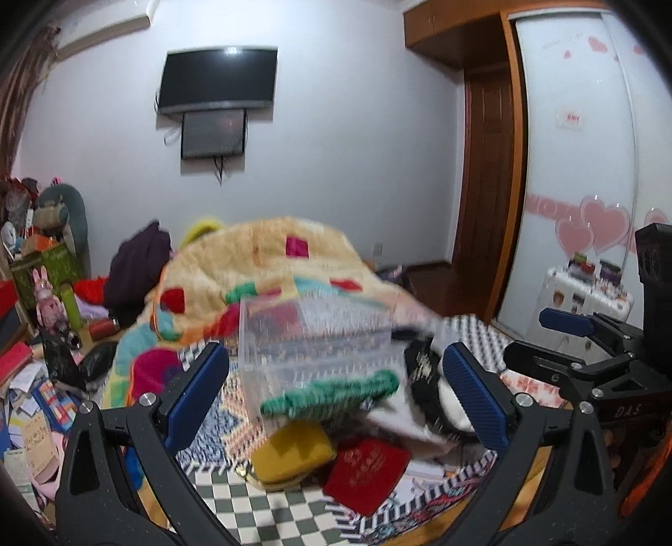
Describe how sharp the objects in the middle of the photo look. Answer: Somewhat blurry
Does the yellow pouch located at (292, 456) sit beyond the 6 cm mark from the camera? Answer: Yes.
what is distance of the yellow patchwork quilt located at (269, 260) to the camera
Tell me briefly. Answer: 83.5 cm or so.
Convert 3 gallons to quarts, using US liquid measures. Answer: 12 quarts
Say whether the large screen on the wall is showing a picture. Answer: No, it's dark.
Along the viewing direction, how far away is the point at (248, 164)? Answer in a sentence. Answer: The point at (248, 164) sits about 147.5 cm away.
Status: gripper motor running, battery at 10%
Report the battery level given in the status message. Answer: 10%
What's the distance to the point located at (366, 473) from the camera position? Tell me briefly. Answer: Estimated at 16.1 cm.
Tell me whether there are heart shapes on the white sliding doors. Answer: Yes, there are pink hearts on the white sliding doors.
